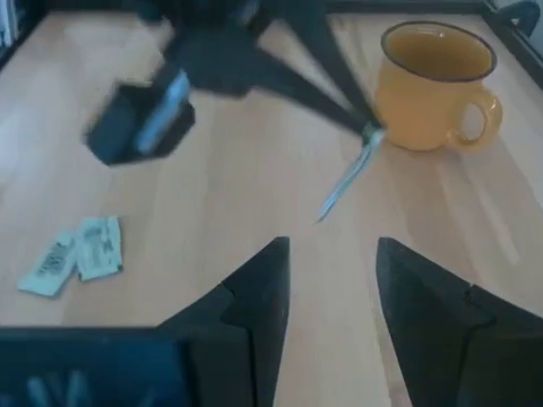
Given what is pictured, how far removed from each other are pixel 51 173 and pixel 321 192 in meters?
0.266

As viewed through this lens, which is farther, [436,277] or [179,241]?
[179,241]

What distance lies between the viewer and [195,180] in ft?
1.209

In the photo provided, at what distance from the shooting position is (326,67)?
0.155 m

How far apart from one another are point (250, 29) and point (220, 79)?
3.1 cm

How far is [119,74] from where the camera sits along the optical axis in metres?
0.488

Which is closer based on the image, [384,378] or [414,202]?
[384,378]

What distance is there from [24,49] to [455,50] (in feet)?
1.831

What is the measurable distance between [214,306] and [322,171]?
1.044 feet

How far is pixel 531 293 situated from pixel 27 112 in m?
0.544

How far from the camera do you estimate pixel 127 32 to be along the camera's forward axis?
562 millimetres

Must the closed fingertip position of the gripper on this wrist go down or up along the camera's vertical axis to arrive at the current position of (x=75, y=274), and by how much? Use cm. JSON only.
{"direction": "down", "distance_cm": 3.8}

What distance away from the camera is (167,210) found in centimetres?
34.5

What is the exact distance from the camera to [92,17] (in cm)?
59.1

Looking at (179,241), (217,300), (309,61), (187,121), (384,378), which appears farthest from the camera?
(309,61)

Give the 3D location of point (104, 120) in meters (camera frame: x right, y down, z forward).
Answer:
(-0.077, -0.039, 0.176)

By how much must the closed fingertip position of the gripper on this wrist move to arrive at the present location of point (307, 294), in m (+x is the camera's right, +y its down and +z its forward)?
(0.010, 0.053, 0.181)

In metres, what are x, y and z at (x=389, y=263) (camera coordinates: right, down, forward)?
(0.031, 0.016, 0.093)

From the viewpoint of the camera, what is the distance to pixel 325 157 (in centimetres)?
38.7

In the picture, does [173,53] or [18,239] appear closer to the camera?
[173,53]

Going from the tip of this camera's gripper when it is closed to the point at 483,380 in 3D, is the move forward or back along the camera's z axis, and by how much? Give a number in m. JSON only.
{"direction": "back", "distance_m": 0.054}

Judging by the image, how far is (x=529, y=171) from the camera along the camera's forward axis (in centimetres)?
36.9

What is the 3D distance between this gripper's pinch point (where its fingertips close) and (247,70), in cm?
9.6

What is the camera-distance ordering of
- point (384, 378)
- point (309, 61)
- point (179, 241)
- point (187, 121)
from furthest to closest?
1. point (309, 61)
2. point (179, 241)
3. point (384, 378)
4. point (187, 121)

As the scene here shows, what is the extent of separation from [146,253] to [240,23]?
21.3cm

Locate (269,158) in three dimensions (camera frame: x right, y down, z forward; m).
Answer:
(-0.001, -0.047, 0.386)

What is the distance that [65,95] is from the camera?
459mm
